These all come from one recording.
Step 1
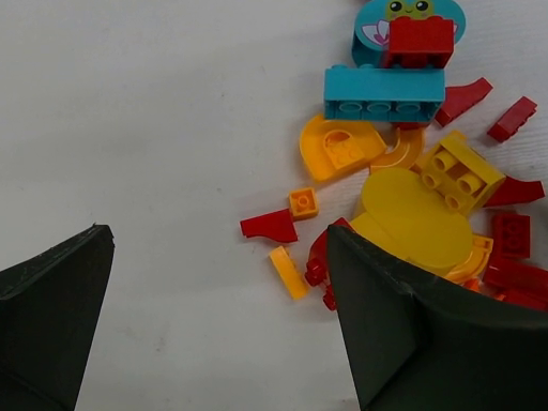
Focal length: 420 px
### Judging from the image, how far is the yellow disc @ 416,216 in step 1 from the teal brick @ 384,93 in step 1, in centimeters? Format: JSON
{"answer_cm": 6.8}

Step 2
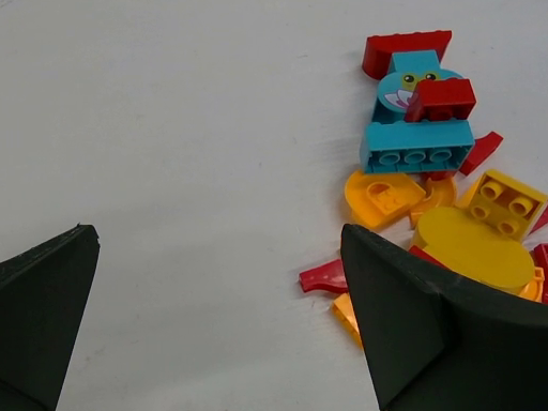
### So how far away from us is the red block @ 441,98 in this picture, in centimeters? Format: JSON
{"answer_cm": 25.2}

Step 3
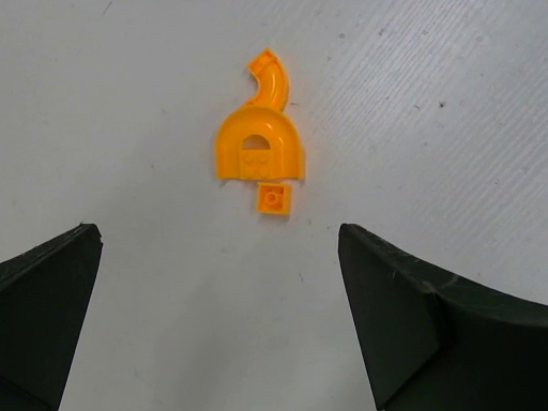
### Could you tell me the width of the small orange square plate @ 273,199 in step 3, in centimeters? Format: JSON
{"answer_cm": 1.8}

